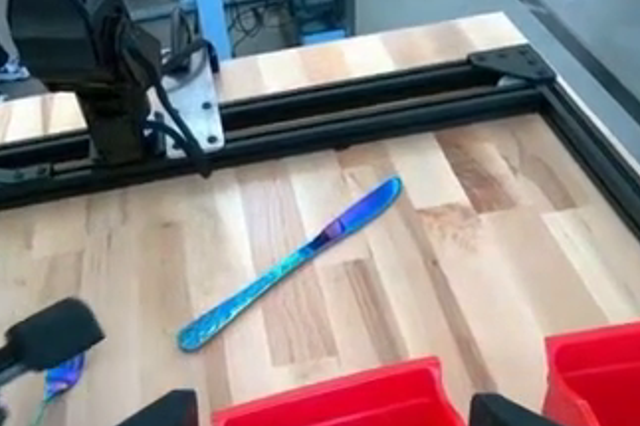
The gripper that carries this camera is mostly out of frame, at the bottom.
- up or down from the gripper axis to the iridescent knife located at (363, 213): Down.
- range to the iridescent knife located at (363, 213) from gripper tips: 40.5 centimetres.
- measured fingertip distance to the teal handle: 33.3 centimetres.
